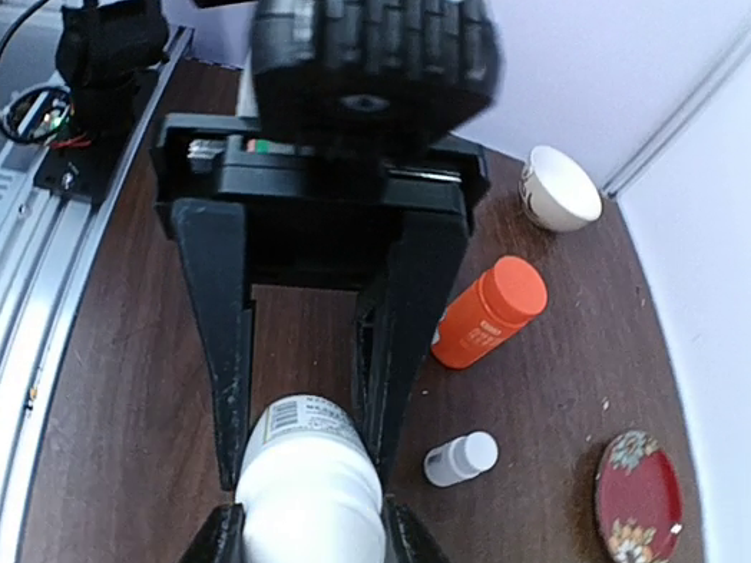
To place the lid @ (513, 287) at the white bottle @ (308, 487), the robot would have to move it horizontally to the left in the image.
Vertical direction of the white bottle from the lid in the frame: down
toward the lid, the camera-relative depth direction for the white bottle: farther
